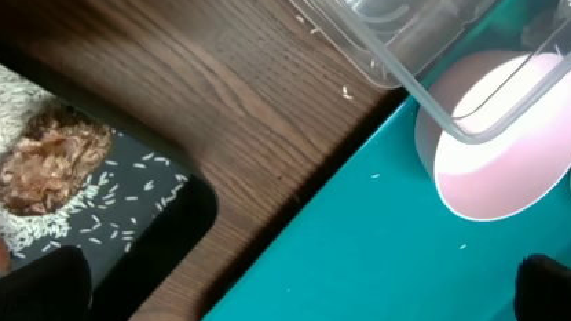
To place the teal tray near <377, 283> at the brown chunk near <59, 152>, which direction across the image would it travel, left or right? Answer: Left.
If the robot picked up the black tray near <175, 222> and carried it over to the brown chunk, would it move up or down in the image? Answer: Up.
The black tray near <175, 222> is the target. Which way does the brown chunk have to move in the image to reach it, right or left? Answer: Right.
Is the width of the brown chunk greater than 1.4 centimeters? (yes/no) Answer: Yes.
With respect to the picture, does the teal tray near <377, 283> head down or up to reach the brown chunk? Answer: Up.
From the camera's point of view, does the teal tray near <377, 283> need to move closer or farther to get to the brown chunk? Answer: Closer.
